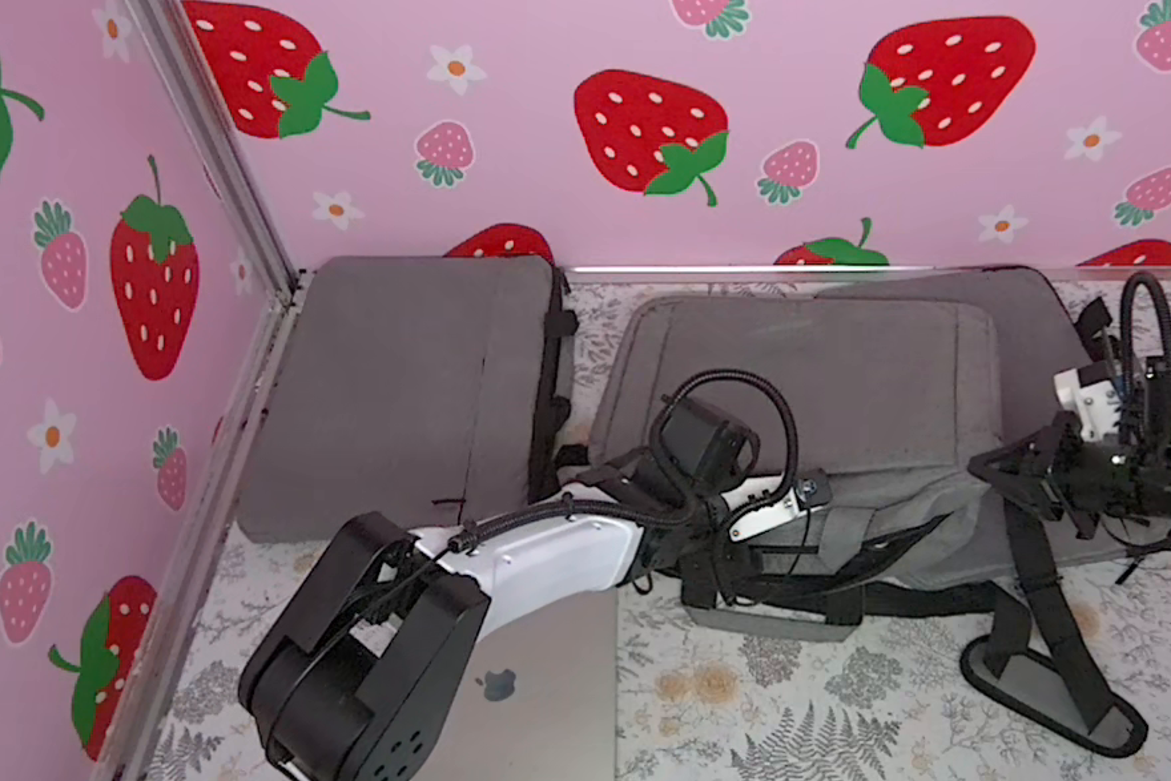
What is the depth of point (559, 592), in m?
0.62
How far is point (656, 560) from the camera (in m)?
0.70
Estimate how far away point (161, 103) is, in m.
1.02
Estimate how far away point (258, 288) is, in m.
1.24
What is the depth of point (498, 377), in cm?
111.4
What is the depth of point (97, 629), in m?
0.91
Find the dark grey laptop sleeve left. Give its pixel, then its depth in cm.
(386, 357), 120.1 cm
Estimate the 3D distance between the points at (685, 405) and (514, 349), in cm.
41.7
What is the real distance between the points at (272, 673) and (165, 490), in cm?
61.4
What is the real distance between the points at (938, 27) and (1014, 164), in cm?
21.2
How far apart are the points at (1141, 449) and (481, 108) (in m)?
0.76
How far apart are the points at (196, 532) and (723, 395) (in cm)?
65.0
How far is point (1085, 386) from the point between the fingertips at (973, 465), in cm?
11.8
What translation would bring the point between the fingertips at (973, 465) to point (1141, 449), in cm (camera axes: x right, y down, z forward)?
10.1, -2.3, -10.8
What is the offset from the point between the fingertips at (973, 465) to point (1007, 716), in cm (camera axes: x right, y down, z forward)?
3.4, 23.0, 0.8
